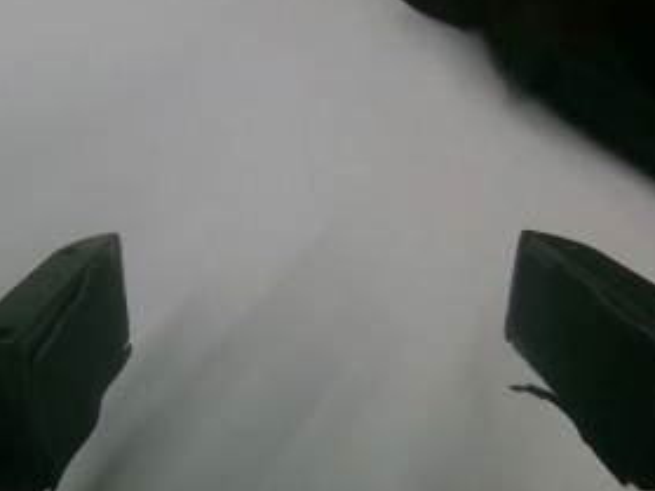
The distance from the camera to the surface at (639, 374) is 0.07 meters.
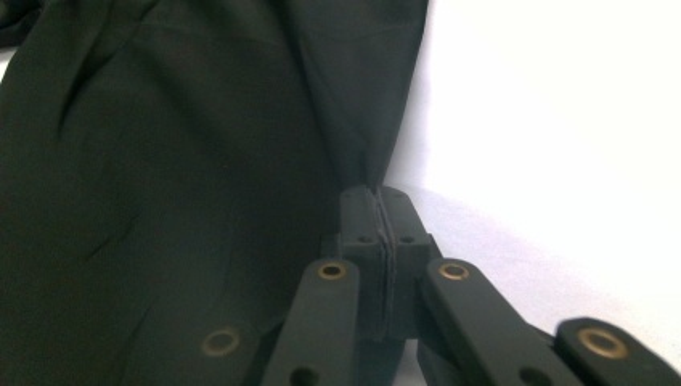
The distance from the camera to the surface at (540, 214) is 0.13 meters.
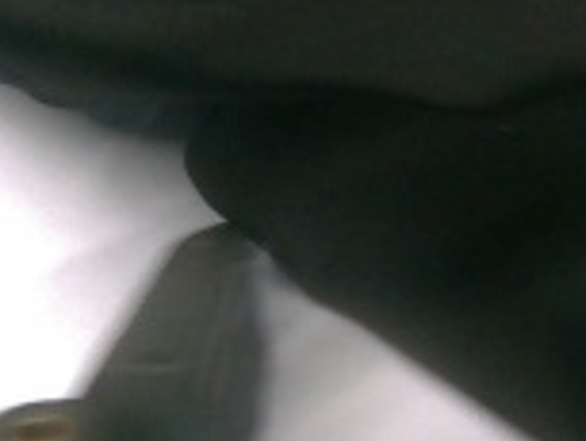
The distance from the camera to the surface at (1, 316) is 0.13 meters.
